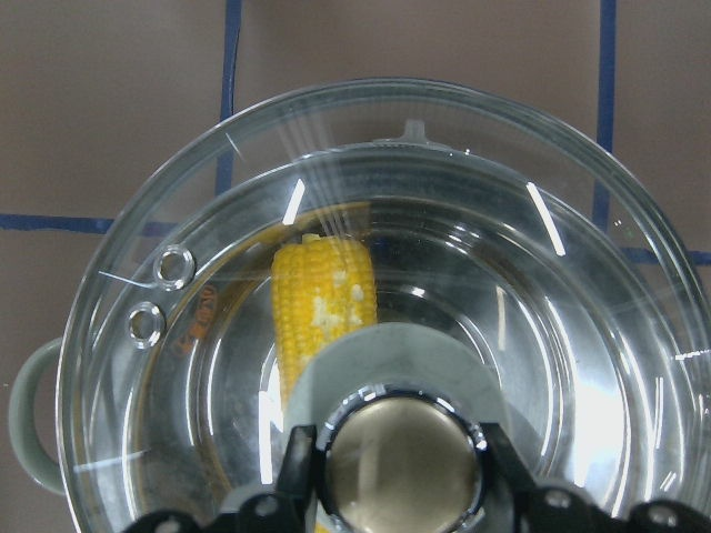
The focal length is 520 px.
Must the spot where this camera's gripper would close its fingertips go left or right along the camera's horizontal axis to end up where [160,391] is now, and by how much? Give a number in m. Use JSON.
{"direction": "left", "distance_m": 0.089}

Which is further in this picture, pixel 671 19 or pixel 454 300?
pixel 671 19

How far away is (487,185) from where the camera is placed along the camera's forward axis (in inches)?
7.67

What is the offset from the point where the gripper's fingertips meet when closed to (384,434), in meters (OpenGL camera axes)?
(-0.005, 0.014, 0.027)

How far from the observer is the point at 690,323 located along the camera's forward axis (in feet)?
0.60

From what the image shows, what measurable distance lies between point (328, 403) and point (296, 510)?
42 millimetres

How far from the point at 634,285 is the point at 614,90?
188 mm

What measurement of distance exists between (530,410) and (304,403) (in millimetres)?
148

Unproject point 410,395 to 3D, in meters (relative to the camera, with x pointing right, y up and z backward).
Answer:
(0.014, -0.034, -0.137)

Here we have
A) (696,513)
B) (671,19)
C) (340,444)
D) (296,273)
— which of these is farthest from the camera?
(671,19)

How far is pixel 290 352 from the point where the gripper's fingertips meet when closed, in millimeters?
86

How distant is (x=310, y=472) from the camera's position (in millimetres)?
134

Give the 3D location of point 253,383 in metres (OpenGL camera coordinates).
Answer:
(-0.048, -0.054, -0.239)

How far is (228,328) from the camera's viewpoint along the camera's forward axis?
22.7 centimetres

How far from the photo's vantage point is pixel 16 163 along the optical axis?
1.092ft

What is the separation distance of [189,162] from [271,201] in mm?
34

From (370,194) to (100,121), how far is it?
8.80 inches

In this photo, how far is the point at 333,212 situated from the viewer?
0.21 metres

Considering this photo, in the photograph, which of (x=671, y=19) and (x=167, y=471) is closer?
(x=167, y=471)

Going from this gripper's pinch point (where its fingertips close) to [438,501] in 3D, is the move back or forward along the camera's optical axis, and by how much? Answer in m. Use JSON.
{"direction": "back", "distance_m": 0.029}

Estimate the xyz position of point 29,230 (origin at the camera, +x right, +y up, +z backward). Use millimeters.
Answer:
(-212, 23, -333)

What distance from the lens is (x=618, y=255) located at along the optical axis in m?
0.19

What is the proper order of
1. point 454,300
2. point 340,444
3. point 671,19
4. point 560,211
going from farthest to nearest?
point 671,19 > point 454,300 > point 560,211 > point 340,444

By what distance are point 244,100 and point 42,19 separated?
14.3 cm

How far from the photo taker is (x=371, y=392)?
5.44 inches

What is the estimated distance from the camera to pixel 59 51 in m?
0.33
